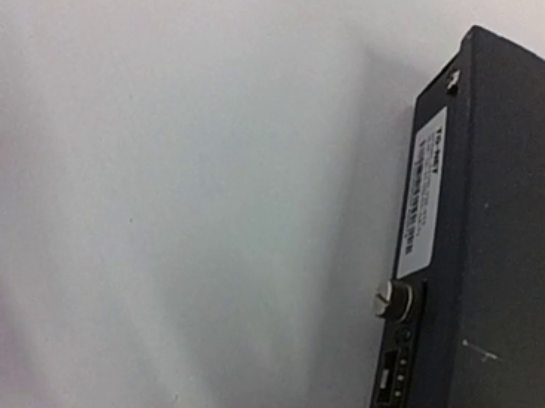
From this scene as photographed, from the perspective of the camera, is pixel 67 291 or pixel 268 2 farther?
pixel 268 2

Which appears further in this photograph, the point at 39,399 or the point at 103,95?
the point at 103,95

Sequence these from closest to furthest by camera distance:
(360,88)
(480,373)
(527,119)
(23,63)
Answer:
(480,373)
(527,119)
(23,63)
(360,88)

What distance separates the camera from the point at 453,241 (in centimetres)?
11.2

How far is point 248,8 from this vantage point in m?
0.175

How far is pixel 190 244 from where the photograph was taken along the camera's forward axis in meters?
0.141

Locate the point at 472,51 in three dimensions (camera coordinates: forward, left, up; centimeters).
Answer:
(13.1, -5.5, 4.4)

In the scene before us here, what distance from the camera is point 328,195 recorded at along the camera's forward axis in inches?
6.11

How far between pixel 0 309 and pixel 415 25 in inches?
6.97

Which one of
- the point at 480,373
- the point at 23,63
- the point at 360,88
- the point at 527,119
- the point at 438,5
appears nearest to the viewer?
the point at 480,373

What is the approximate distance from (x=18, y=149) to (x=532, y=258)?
14.4cm

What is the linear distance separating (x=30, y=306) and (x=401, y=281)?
0.103m

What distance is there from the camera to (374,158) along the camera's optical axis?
0.163 metres

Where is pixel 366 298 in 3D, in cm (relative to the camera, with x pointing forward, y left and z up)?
(14.6, -2.7, -2.8)

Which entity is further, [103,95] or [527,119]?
[103,95]

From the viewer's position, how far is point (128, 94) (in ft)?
0.502

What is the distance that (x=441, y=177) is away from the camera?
5.17 inches

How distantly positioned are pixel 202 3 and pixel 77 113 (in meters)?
0.060

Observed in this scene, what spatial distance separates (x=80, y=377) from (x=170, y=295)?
0.033 metres

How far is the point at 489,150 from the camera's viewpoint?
0.119 m

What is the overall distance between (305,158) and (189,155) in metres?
0.036

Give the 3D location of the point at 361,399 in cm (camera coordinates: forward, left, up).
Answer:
(13.5, -2.5, -5.5)

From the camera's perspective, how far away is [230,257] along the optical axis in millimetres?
142
